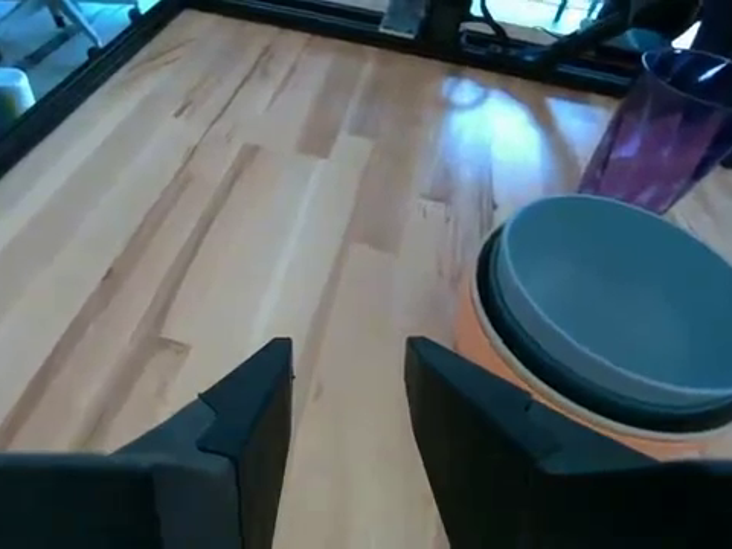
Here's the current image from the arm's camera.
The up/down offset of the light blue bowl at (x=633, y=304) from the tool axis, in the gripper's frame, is 2.8 in down.
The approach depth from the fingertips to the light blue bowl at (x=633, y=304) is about 8.2 in.
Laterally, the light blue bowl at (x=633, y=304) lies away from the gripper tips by 8.4 in right.
